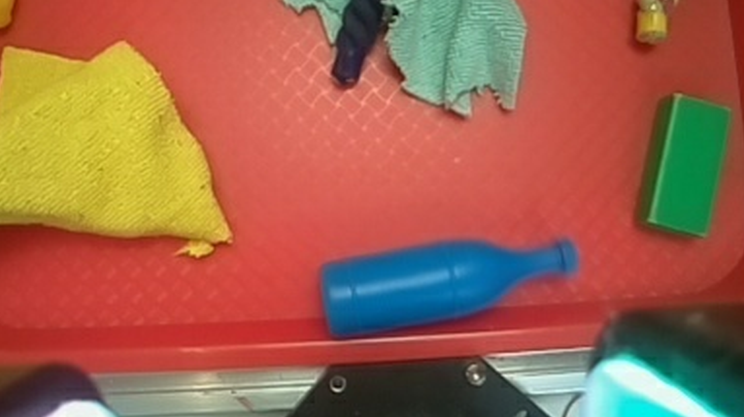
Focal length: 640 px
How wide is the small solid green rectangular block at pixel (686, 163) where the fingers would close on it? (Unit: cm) approximately 3.8 centimetres
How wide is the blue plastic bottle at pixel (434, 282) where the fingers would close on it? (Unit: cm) approximately 3.4 centimetres
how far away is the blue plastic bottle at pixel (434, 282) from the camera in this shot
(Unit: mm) approximately 285 millimetres
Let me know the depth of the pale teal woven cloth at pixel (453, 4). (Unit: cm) approximately 31.8 centimetres
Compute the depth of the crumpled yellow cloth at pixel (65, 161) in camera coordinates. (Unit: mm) approximately 287 millimetres
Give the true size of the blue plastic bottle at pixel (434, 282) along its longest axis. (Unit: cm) approximately 12.4 centimetres
